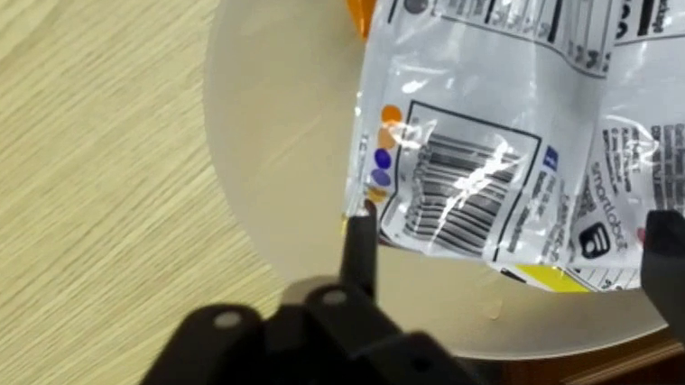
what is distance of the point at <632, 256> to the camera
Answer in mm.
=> 180 mm or so.
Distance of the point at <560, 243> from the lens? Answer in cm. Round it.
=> Close to 18 cm.
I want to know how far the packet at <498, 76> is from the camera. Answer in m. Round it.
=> The camera is 0.17 m from the packet at <498, 76>.
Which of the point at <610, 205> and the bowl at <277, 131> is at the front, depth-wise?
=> It looks like the point at <610, 205> is nearer.
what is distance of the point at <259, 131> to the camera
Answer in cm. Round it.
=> The camera is 24 cm from the point at <259, 131>.
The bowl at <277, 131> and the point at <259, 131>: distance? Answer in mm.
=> That's roughly 11 mm.
